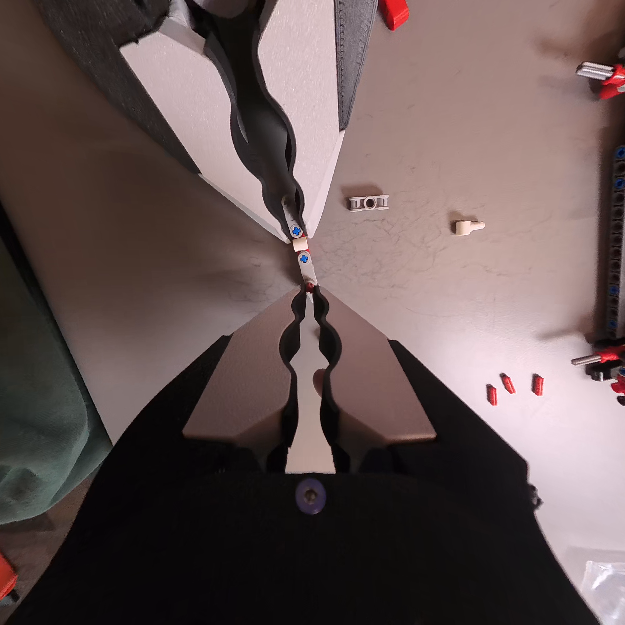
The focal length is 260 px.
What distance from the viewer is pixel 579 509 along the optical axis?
0.24 meters

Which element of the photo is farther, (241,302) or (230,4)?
(241,302)

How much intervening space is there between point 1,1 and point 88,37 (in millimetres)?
140

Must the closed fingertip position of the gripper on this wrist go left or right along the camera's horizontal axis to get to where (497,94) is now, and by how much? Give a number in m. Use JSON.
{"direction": "right", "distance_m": 0.101}

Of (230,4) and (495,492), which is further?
(230,4)

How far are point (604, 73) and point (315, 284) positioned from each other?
0.17 m

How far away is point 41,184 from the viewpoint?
0.529 ft

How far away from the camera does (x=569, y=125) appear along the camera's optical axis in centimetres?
14.7

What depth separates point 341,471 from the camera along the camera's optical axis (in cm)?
21.9

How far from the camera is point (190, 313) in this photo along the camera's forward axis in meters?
0.19

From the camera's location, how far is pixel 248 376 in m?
0.08

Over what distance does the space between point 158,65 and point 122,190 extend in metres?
0.11

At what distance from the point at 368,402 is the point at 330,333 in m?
0.03

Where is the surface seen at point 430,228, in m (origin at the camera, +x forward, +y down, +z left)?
(0.165, -0.053, -0.074)

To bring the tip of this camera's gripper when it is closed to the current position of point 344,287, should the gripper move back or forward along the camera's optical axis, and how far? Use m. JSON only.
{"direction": "forward", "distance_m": 0.026}

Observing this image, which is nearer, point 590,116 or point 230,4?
point 230,4

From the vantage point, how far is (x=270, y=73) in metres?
0.09

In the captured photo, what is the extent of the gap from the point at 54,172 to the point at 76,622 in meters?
0.22

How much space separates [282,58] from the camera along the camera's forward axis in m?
0.08

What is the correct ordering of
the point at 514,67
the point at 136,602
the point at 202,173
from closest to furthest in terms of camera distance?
the point at 136,602
the point at 202,173
the point at 514,67

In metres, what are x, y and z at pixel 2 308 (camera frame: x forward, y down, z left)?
(0.159, -0.003, 0.189)

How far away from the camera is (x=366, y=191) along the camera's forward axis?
159mm

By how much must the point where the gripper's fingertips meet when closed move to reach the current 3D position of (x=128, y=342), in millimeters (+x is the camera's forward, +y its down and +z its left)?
(41, 36, 136)

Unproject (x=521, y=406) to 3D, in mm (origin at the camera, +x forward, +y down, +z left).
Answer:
(205, 73, -164)

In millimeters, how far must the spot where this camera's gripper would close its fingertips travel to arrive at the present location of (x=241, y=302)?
59

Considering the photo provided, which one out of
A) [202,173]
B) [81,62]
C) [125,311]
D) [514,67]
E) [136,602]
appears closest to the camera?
[136,602]

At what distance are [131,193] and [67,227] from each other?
0.163 ft
